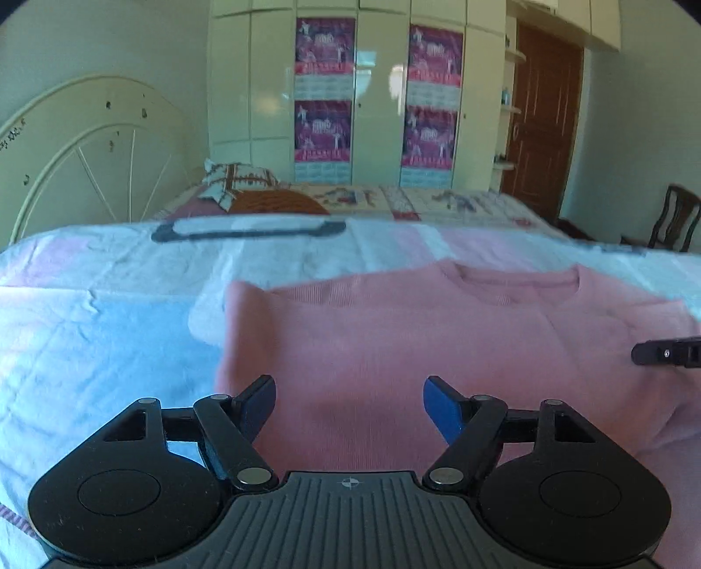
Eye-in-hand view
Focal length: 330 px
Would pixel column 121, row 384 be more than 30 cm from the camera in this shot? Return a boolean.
false
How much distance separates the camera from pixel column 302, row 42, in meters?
Somewhere near 1.564 m.
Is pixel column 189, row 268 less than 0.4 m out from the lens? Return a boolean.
true
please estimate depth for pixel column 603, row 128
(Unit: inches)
Roughly 81.8 in.
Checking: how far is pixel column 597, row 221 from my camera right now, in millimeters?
Somewhere near 2423 mm.
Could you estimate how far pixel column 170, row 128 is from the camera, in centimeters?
It's 124.4 cm away.
